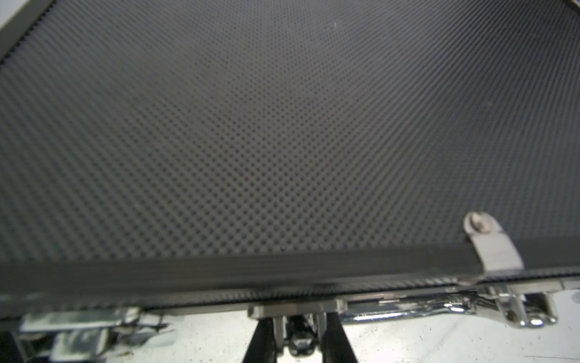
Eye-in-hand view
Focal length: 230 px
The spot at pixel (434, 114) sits 6 cm from the camera.
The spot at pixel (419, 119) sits 6 cm from the camera.
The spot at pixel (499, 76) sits 7 cm from the camera.
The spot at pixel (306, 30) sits 7 cm from the camera.
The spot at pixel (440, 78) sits 7 cm from the camera.
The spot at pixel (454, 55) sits 8 cm from the camera.
